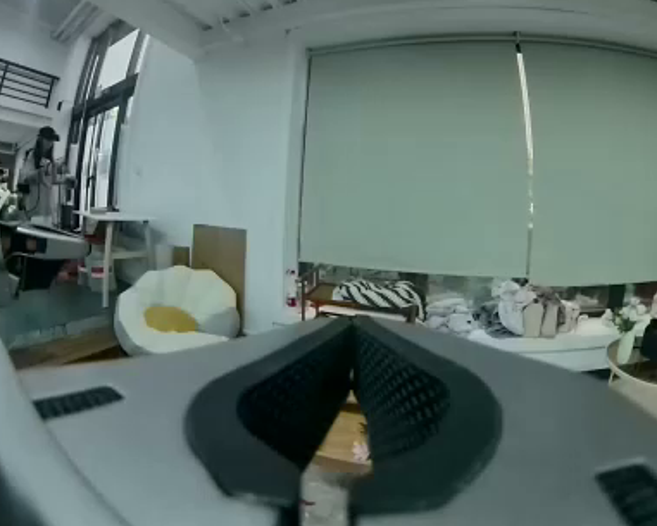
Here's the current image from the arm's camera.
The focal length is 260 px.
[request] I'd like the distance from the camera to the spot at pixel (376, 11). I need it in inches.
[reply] 50.8 in
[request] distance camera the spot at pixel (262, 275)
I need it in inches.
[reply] 82.6 in
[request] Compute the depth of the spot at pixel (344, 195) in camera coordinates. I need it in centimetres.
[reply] 193.6 cm
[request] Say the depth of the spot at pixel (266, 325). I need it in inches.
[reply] 85.5 in
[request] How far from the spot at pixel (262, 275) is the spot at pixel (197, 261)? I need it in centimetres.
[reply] 72.0 cm
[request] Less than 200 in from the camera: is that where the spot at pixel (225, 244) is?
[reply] yes
